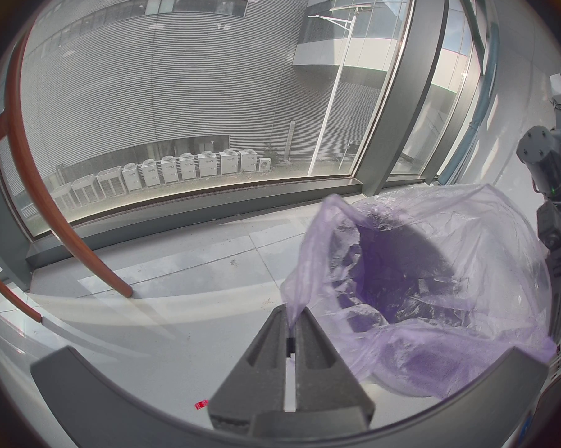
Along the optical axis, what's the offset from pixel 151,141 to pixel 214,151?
~0.107 meters
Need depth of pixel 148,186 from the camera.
~0.352 meters
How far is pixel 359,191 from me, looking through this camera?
~0.762 meters
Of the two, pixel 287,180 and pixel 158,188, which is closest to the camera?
Pixel 158,188
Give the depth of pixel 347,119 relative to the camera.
~0.541 meters
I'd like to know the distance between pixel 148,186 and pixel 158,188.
~0.029 meters
